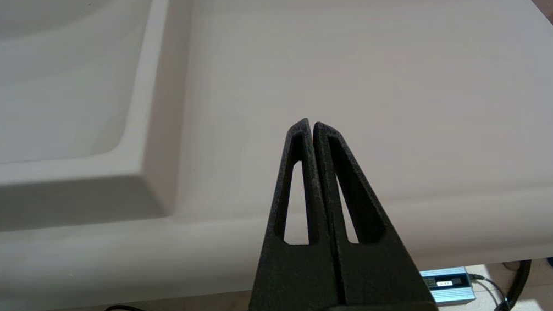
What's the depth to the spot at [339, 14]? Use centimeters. Along the camera's viewing axis, the spot at [339, 14] is 39.4 centimeters out.
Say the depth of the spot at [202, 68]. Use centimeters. From where the picture was taken, the spot at [202, 68] is about 34.5 centimeters away.
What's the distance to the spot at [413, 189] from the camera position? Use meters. Along the camera's viewing axis, the spot at [413, 189] is 0.256 meters out.
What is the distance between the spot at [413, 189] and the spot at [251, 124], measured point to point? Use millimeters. In the real scene, the spot at [413, 189] and the spot at [251, 124] are separated by 139 millimeters, point to point.
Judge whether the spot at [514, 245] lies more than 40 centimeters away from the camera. no
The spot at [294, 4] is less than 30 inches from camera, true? yes
